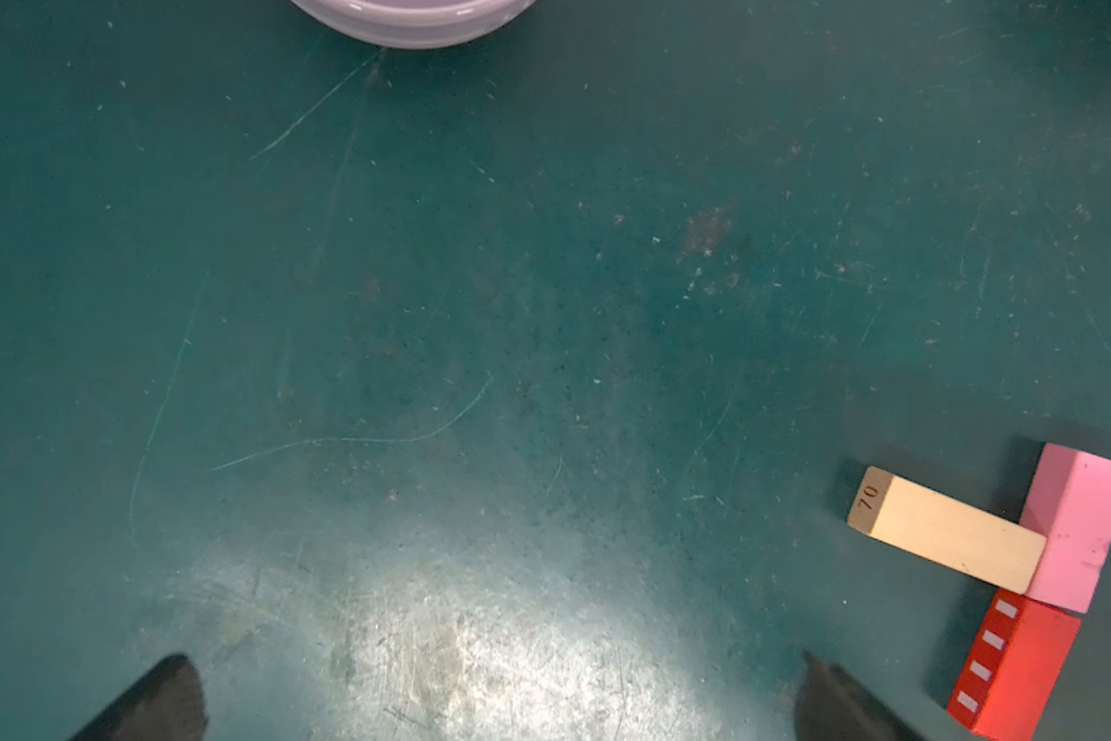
From where the picture was taken, the pink block located at (1078,529) is about 24.3 centimetres away.
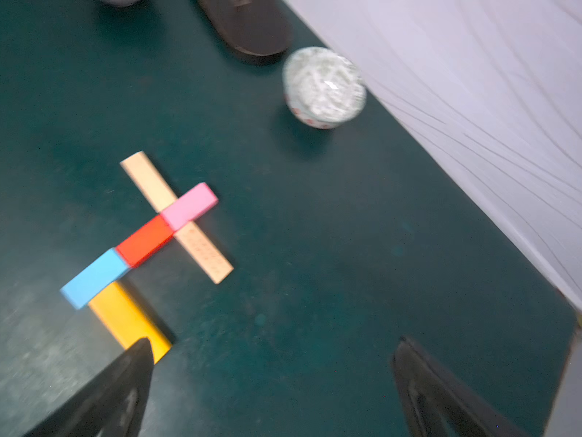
From where the picture was taken, the building blocks located at (144,241) is about 28.6 centimetres away.
